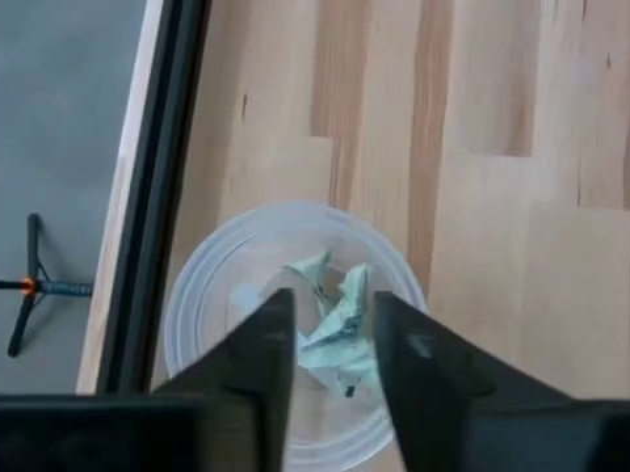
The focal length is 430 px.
### In terms of distance from the camera, does pixel 285,345 exceed pixel 545,244?
no

### Is pixel 185,312 at a shallower depth than pixel 4,303?
yes

### how far away is pixel 208,100 from the camera in this shot
Use mm. Tell me briefly.
Estimated at 252 millimetres.

### When you look at this picture and think about how far things are from the camera, which would you say is nearer, pixel 129,152 or pixel 618,354? Answer in a sentence.
Pixel 618,354 is the nearer one.

### what's the real distance pixel 618,354 to pixel 4,303
Use mm. Tell me briefly.
Roughly 1354 millimetres.

